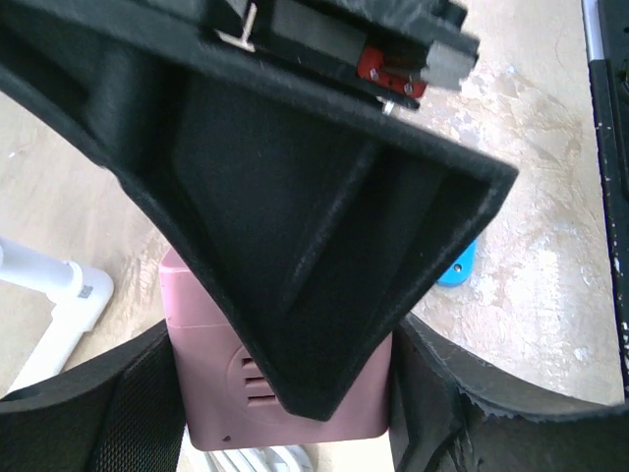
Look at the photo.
Is the pink socket cube located at the right of the gripper, in this picture? (yes/no)
=> no
